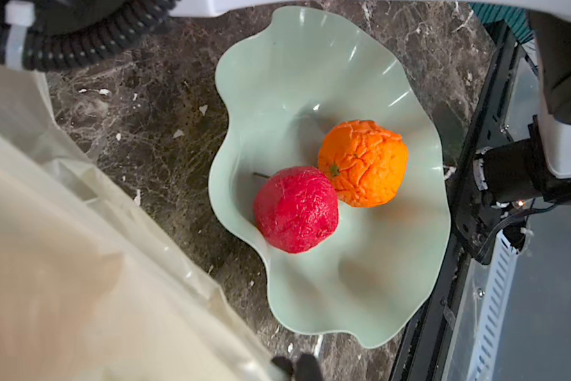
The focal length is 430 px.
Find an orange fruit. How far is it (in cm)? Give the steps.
Location: (363, 154)
Edges: (322, 144), (401, 183)
Apparent size = √((401 - 322)² + (183 - 144)²) = 88 px
Actual size ≈ 6.6 cm
Depth = focal length · actual size / apparent size = 430 · 6.6 / 88 = 32.2 cm
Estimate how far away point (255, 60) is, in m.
0.29
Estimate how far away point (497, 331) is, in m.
0.46
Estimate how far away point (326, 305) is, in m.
0.28
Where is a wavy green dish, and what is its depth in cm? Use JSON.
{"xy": [308, 77], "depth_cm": 35.4}
